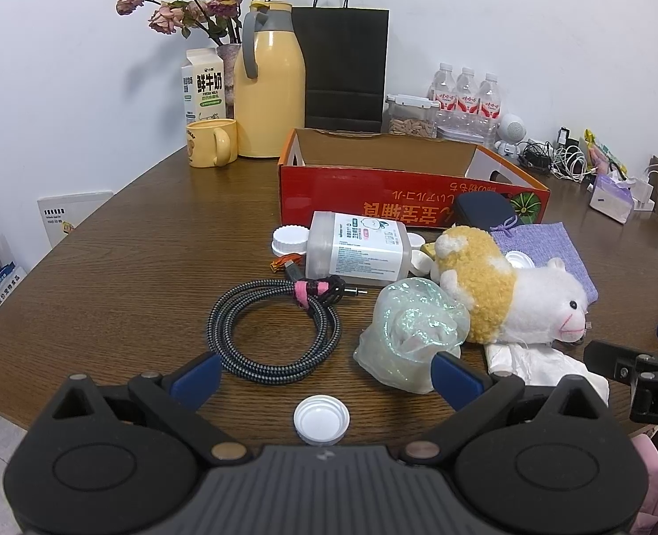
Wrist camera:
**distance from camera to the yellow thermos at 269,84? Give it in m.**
~0.52 m

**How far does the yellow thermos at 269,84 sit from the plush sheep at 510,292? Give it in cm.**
~52 cm

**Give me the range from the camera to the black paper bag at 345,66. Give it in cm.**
~62 cm

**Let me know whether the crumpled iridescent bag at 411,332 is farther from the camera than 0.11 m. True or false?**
true

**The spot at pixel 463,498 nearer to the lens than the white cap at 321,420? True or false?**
true

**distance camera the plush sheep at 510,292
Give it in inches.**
~8 in

